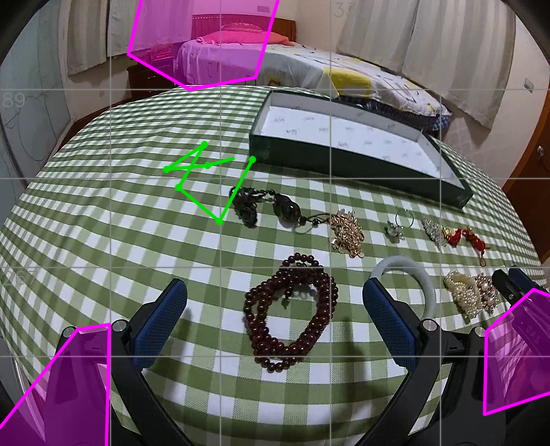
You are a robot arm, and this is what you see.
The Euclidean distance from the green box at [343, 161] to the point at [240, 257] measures six inches.
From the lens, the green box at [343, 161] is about eight inches away.
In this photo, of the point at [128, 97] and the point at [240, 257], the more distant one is the point at [128, 97].
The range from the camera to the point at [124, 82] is fifty-six inches.
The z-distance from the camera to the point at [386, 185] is nine inches.
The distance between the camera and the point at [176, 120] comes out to eleven inches.
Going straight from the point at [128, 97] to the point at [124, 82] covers eight inches.
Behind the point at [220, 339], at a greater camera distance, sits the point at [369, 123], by ten inches.
